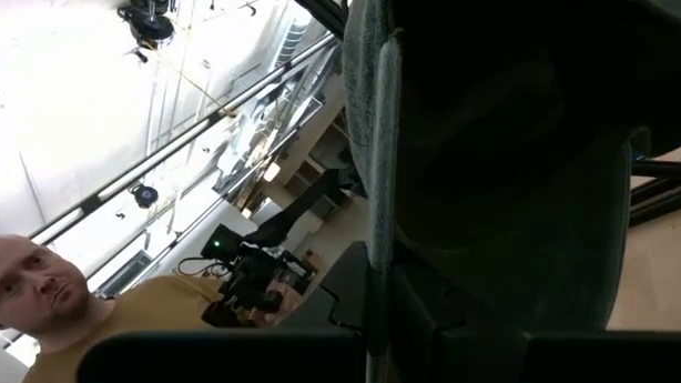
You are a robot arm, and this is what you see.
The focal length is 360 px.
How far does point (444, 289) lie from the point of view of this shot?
7.2 cm
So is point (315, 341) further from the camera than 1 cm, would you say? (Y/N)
Y
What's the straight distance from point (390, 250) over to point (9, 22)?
261.6 cm
